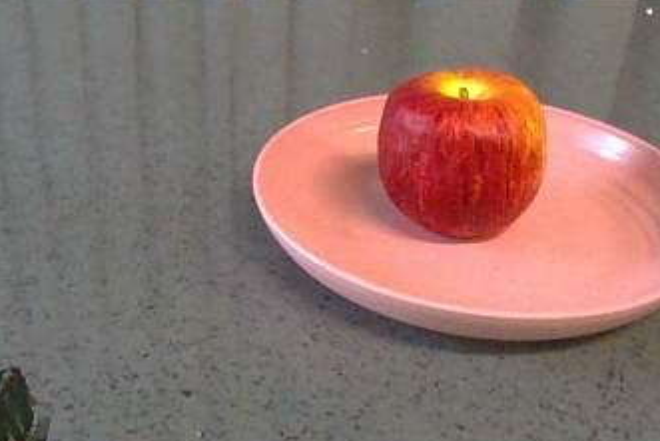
**If air were blown at the apple from the photo's middle outward, which way would the apple be pushed, right or left?**
right

**If I widen the canvas only on the side where the apple lies relative to the gripper, do I extend the right or left edge?**
right

